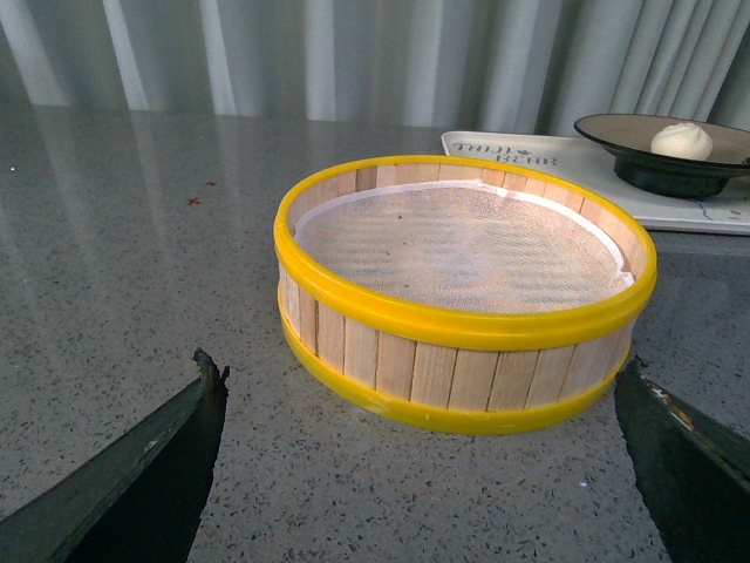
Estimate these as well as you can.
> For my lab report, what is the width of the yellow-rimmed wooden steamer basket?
17.5 cm
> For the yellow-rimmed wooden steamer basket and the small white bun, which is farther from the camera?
the small white bun
